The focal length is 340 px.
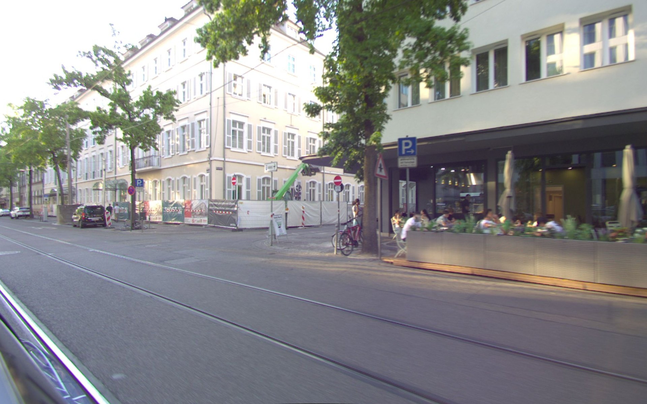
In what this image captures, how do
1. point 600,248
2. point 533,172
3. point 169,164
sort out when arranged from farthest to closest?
1. point 169,164
2. point 533,172
3. point 600,248

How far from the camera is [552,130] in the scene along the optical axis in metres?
9.04

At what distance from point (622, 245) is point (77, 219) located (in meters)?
32.6

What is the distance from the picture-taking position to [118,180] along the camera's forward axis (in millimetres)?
36011

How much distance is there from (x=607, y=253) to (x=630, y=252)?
31 cm

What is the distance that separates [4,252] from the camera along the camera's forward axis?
11622 millimetres

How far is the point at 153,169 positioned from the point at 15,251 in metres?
18.3

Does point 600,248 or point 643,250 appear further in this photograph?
point 600,248

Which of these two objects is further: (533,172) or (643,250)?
(533,172)

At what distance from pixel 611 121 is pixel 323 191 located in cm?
2592

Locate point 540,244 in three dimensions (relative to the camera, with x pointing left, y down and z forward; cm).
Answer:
(-446, 84, 674)

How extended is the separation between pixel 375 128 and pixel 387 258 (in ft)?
12.3

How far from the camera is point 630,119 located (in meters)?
8.06

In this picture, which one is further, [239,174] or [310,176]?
[310,176]

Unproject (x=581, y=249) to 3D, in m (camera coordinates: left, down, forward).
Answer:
(-4.90, 0.89, 6.26)

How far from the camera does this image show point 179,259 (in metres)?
10.2

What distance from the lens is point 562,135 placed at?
10.3 meters

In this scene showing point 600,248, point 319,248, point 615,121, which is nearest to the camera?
point 600,248

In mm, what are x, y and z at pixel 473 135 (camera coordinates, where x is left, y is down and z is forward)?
(-4797, -1978, 10405)

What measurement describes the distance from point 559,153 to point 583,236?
19.1 ft

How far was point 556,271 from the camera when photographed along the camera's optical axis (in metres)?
6.58

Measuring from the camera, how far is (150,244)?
1413 cm

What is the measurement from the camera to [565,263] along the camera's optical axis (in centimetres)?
647
